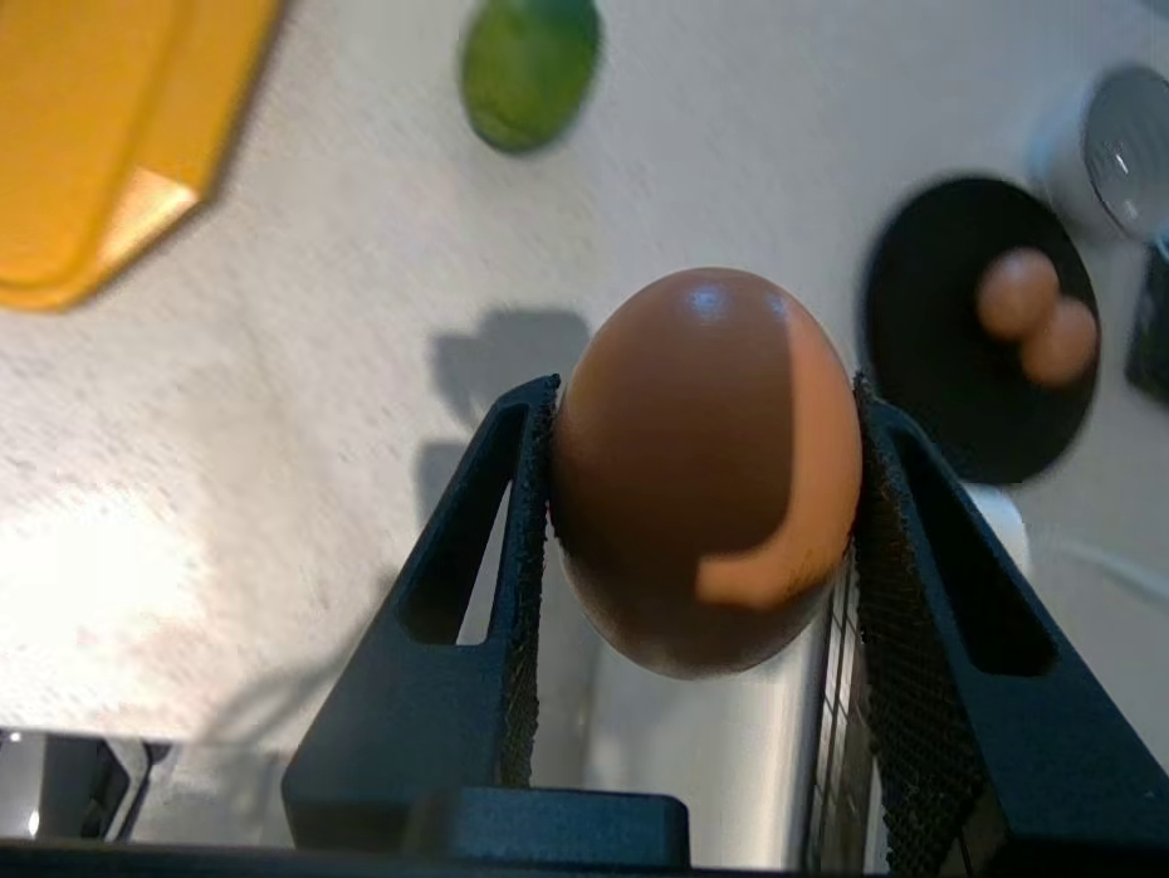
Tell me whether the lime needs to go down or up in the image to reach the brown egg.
Down.
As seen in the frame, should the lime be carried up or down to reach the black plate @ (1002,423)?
Down.
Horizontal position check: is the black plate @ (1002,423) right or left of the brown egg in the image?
Right.
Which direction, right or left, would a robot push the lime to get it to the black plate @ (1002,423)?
Right.
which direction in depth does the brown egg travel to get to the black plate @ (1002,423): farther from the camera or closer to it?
Farther.
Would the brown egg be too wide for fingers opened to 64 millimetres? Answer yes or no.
No.
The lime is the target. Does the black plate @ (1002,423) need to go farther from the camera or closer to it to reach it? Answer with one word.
Closer.
